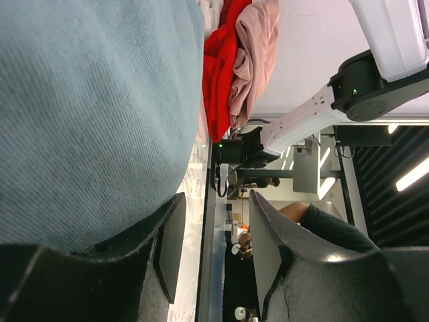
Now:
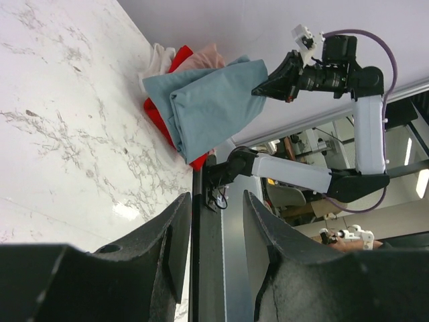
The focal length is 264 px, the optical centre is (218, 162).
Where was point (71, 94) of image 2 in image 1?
out of view
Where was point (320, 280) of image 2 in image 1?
on the gripper
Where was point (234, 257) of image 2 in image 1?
[214, 241]
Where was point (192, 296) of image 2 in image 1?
[197, 290]
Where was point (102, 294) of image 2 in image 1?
on the gripper
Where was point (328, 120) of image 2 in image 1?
hidden
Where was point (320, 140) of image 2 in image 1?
hidden
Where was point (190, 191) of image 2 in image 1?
[205, 165]
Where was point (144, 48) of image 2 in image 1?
out of view
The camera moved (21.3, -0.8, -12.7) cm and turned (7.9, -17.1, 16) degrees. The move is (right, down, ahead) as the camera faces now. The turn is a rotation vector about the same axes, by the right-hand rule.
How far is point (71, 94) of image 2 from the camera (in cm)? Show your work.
In image 1: out of view, so can't triangulate
Depth ≈ 39.2 cm
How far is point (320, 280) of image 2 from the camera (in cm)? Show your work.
In image 1: it moves with the camera, so can't triangulate
Depth ≈ 4.2 cm
